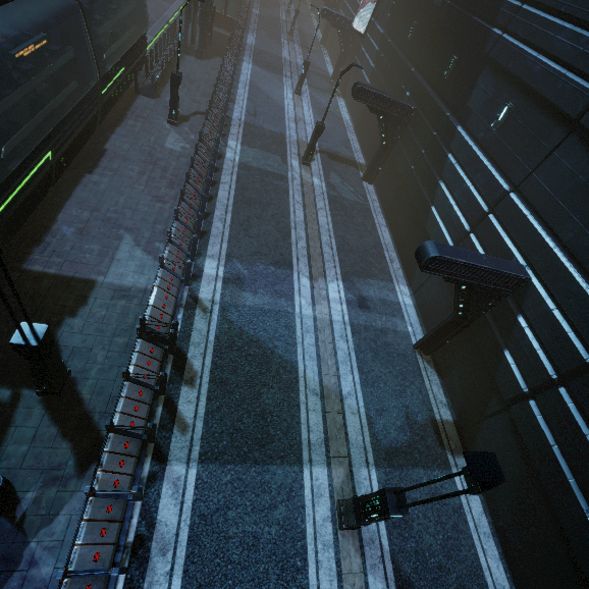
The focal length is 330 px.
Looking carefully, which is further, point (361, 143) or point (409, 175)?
point (361, 143)

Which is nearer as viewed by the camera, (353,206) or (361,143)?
(353,206)

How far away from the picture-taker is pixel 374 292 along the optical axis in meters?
14.4

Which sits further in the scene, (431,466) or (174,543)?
(431,466)

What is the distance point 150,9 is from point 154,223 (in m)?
30.6

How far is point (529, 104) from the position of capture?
10757 millimetres

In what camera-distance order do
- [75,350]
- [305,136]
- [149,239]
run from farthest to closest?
1. [305,136]
2. [149,239]
3. [75,350]

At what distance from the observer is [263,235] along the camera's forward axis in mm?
14249

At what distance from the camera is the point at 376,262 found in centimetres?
1580

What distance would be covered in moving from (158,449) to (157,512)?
50.6 inches

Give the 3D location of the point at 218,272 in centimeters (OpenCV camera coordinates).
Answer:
(-282, -84, 1218)

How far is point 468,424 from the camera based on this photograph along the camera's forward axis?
36.9 ft

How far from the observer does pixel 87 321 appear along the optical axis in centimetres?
953

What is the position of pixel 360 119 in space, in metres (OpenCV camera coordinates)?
(5.16, -13.70, 24.92)

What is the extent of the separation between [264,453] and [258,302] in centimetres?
505

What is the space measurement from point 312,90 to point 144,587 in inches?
1264

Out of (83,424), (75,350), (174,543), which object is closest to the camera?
(174,543)

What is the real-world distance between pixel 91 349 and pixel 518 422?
39.9 ft

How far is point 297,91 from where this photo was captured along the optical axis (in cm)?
2569

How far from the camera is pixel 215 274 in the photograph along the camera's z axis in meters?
12.1

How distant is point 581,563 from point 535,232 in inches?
326

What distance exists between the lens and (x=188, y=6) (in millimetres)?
21196

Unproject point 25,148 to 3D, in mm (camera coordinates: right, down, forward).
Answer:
(-8033, -4397, 9773)
